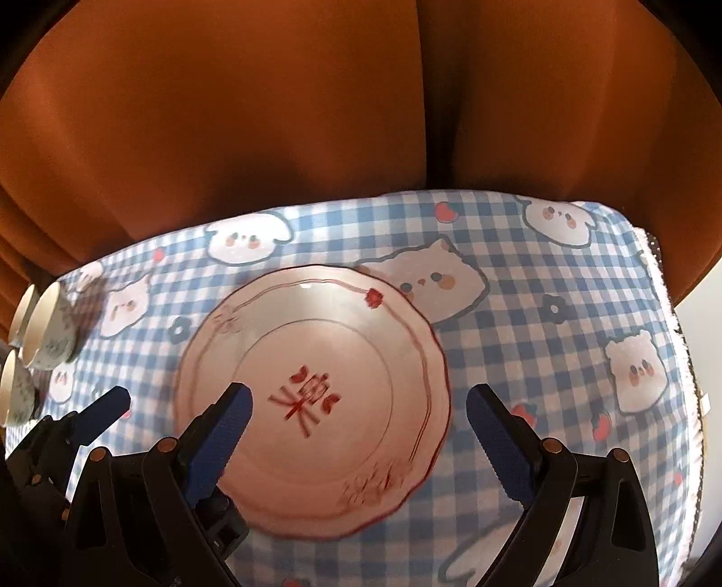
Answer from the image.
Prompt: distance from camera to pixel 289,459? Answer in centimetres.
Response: ~16 cm

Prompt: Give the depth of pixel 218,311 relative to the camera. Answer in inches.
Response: ~7 in

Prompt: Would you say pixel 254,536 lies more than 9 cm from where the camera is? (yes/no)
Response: yes

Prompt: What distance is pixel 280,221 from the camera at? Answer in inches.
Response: ~10 in

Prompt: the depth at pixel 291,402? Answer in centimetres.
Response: ~17 cm

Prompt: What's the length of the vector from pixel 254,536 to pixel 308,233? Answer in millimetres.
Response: ~261 mm

